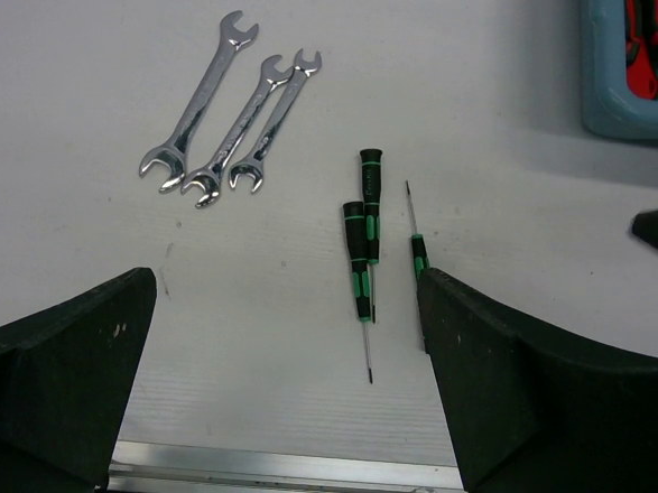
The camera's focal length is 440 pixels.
The large wrench at [205, 178] is positioned to the gripper's left.
Along the gripper's pointing direction, the large wrench at [205, 178] lies ahead of the fingertips by 0.184 m.
